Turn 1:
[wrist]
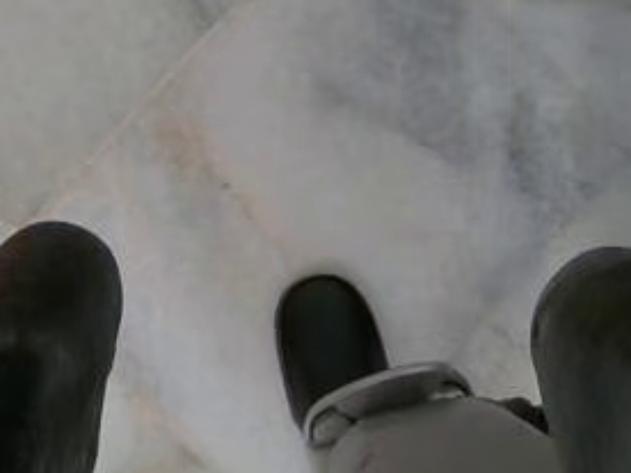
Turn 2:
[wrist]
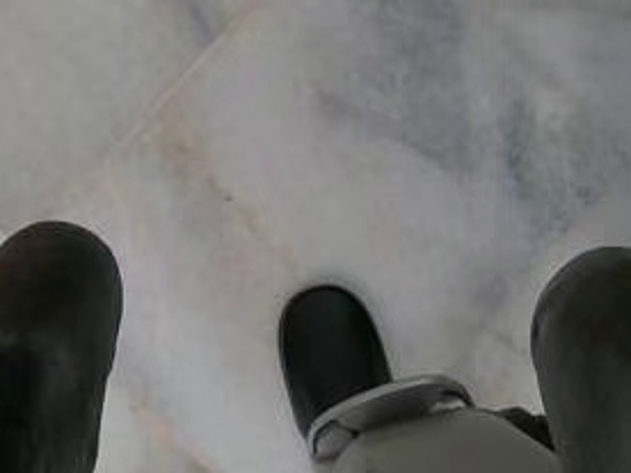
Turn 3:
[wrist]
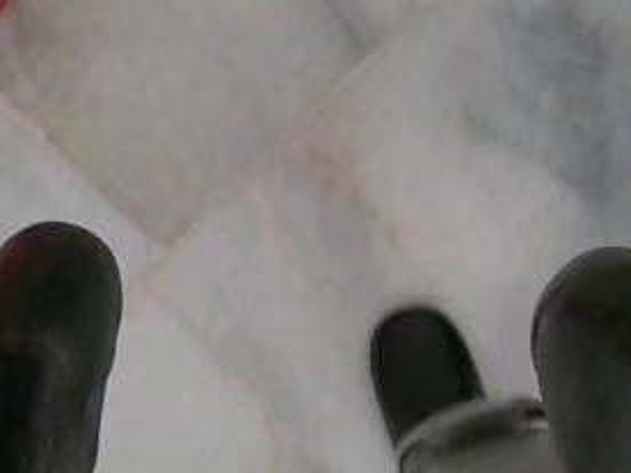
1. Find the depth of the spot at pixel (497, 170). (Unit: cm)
66.3 cm
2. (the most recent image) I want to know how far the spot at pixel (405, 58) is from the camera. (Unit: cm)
66.1 cm
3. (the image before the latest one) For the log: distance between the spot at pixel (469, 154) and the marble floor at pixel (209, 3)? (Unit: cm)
21.1 cm
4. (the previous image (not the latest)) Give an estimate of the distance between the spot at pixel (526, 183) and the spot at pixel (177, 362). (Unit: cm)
27.5 cm
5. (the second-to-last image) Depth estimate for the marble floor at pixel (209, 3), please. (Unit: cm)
64.3 cm
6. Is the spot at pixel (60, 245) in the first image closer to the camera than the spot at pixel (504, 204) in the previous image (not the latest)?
Yes
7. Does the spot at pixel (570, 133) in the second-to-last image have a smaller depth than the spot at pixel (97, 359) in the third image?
No
